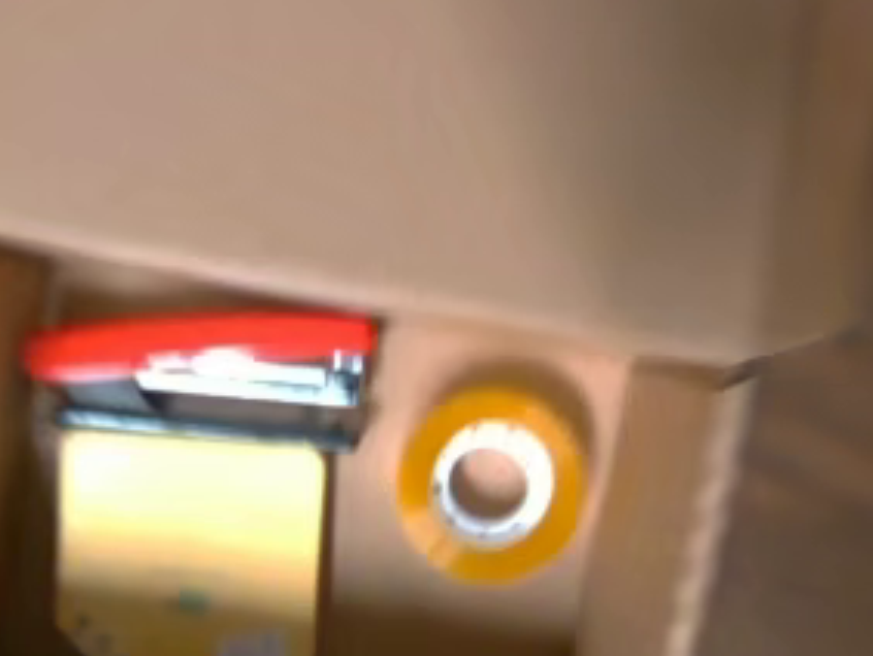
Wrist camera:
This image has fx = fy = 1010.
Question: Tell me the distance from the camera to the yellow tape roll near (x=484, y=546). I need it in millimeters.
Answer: The depth of the yellow tape roll near (x=484, y=546) is 299 millimeters.

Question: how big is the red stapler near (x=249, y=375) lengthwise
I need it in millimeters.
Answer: The physical length of the red stapler near (x=249, y=375) comes to roughly 100 millimeters.

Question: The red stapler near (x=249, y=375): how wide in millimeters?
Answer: The red stapler near (x=249, y=375) has a width of 37 millimeters.

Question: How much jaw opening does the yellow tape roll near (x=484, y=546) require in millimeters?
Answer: Measured across, the yellow tape roll near (x=484, y=546) comes to 54 millimeters.

